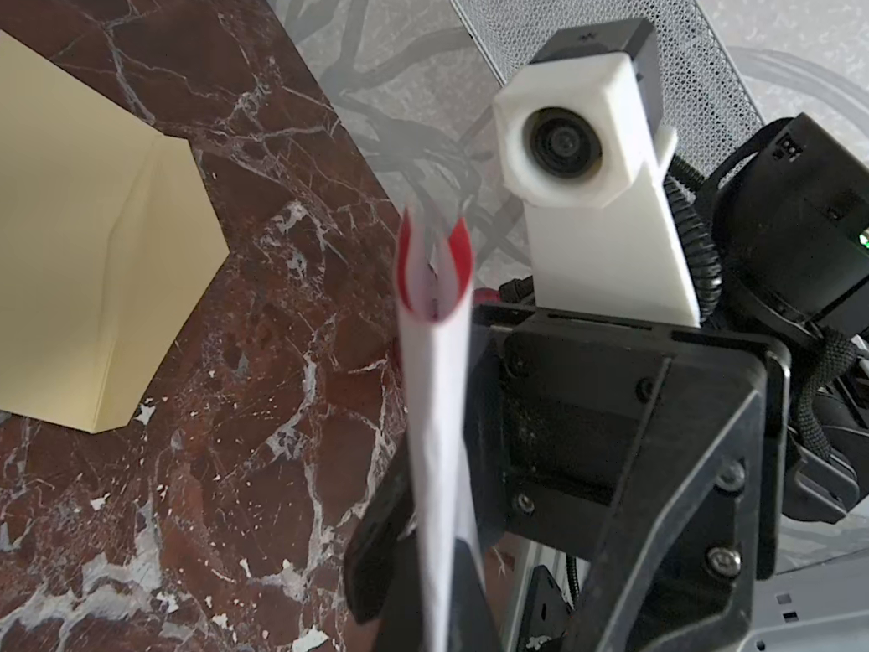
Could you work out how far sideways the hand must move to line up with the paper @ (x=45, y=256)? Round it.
left by 22 centimeters

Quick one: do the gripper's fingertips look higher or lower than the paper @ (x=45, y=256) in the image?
lower

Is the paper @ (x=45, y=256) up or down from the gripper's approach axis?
down

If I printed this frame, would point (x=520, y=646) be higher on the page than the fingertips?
no

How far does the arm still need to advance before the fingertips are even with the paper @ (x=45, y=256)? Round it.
roughly 21 centimeters

